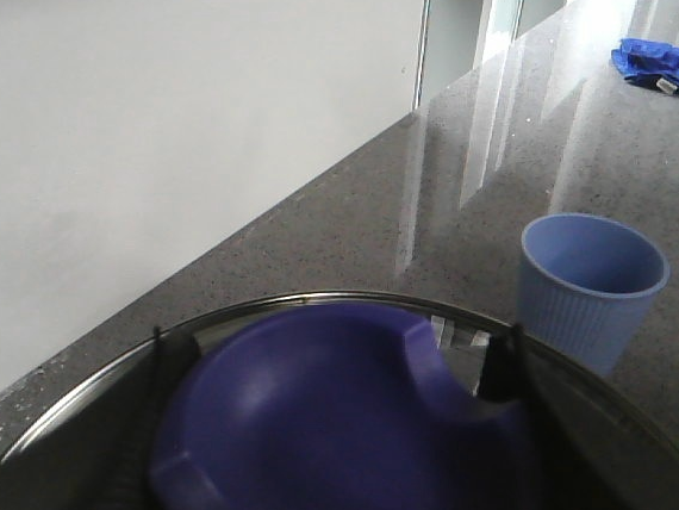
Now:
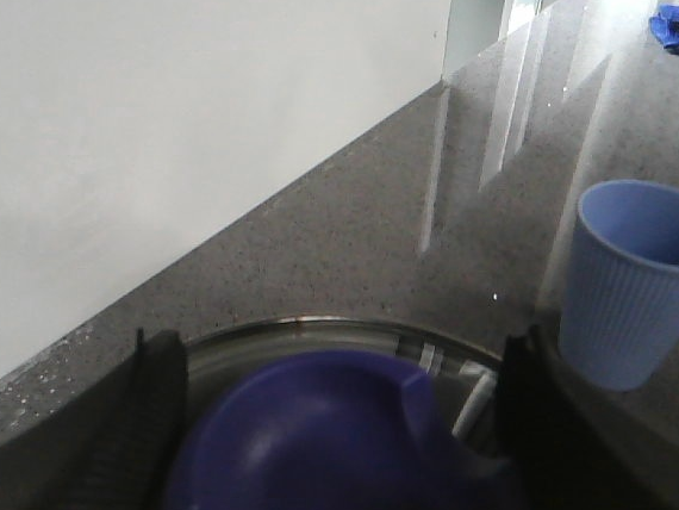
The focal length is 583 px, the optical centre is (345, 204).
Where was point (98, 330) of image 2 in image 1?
[72, 359]
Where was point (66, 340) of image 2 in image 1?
[41, 369]
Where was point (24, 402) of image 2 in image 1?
[0, 429]
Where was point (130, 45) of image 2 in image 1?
[105, 90]
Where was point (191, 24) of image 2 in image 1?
[163, 69]
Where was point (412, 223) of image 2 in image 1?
[379, 251]
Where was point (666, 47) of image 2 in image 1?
[626, 78]
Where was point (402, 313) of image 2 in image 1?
hidden
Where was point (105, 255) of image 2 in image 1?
[80, 287]
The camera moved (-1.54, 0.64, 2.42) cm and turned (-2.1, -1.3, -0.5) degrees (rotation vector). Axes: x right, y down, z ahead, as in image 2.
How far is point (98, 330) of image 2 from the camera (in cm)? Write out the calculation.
Match in image 1: (72, 359)
Lens distortion: small
Without the rotation = (72, 359) rotated by (2.1, 1.3, 0.5) degrees = (89, 333)
Disparity in x = 89 - 98 = -9 px, too small to triangulate
Depth ≈ 37.9 cm
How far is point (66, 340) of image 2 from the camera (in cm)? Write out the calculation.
Match in image 1: (41, 369)
Lens distortion: small
Without the rotation = (41, 369) rotated by (2.1, 1.3, 0.5) degrees = (59, 342)
Disparity in x = 59 - 66 = -7 px, too small to triangulate
Depth ≈ 37.2 cm
